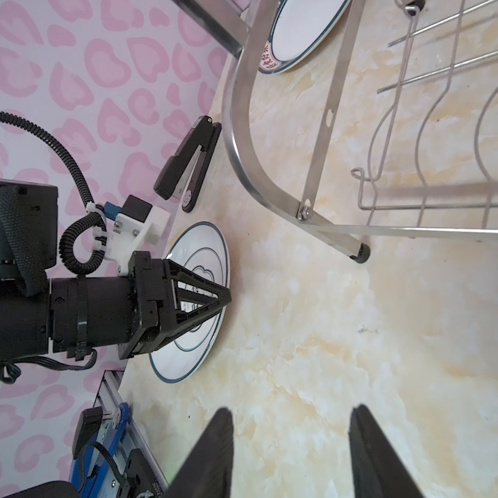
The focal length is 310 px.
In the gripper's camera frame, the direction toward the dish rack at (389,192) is up.
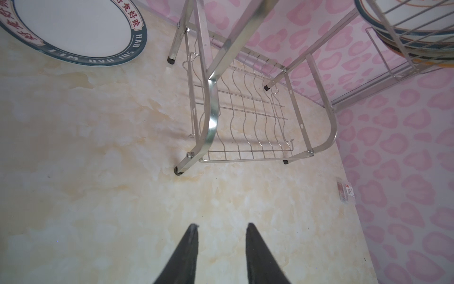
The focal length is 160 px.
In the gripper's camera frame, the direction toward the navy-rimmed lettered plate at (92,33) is up.
